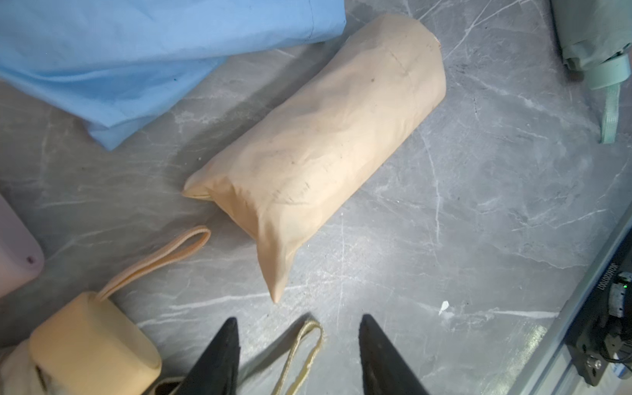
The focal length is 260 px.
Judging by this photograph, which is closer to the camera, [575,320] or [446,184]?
[446,184]

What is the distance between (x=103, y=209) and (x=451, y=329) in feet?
0.896

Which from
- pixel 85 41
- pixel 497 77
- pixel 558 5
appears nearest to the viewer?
pixel 85 41

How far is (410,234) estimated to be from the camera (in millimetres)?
216

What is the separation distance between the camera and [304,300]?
179 mm

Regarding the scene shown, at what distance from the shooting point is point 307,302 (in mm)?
180

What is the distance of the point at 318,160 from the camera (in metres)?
0.134

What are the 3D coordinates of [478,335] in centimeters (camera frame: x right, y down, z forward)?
(14.8, 11.8, 25.2)

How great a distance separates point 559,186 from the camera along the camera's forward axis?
0.302 m

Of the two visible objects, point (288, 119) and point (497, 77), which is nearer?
point (288, 119)

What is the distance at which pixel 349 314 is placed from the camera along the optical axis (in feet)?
0.637

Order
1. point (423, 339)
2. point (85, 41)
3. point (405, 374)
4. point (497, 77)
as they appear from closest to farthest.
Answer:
point (405, 374), point (85, 41), point (423, 339), point (497, 77)

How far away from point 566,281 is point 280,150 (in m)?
0.365

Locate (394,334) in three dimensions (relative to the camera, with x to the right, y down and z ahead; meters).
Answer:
(0.061, 0.101, 0.212)

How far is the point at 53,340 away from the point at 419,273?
0.226 m

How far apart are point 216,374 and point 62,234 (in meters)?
0.117

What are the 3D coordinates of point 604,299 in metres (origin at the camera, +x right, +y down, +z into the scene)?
(0.334, 0.110, 0.325)

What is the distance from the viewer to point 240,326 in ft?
0.529

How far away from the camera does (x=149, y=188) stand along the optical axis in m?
0.138

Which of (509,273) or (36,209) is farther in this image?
(509,273)

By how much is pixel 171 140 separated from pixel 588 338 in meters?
0.457

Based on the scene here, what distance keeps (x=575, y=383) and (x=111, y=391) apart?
1.483 feet

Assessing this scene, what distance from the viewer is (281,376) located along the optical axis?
0.172 metres
